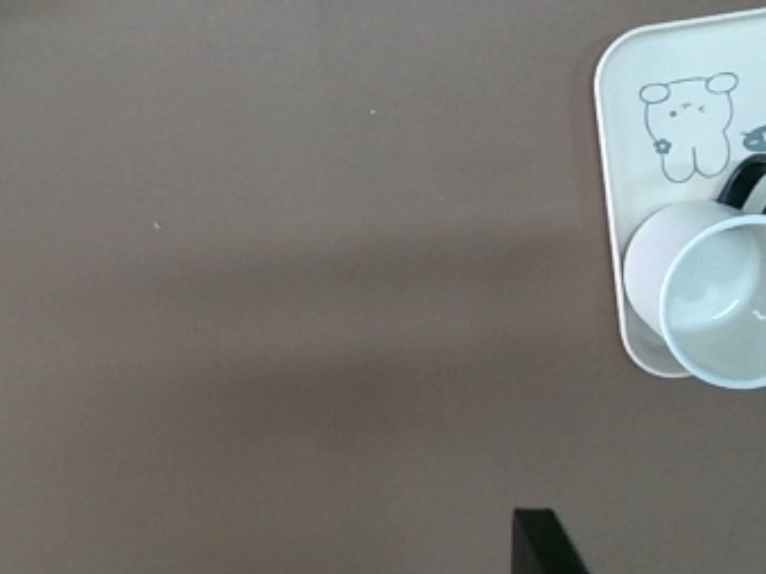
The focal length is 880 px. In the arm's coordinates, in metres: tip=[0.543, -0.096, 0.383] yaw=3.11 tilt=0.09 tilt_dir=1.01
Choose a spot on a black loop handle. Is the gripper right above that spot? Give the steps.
Black loop handle: pixel (755, 168)
Where the gripper would land: (326, 198)
Error right in the image ≈ 0.253 m
Error up in the image ≈ 0.019 m
Image right, in the arm's axes = (cos(yaw), sin(yaw)) = (cos(3.11), sin(3.11)) = (-1.000, 0.032)
Image up, in the arm's axes = (-sin(yaw), cos(yaw)) = (-0.032, -1.000)
Move = error right × image right + error up × image up = 0.253 × (-1.000, 0.032) + 0.019 × (-0.032, -1.000) = (-0.254, -0.011) m
Target = tip + move = (0.543, -0.096) + (-0.254, -0.011) = (0.289, -0.107) m
Distance to move = √((-0.254)² + (-0.011)²) = 0.254 m
Lined up (within 0.02 m)? 0.254 ≥ 0.02, so no
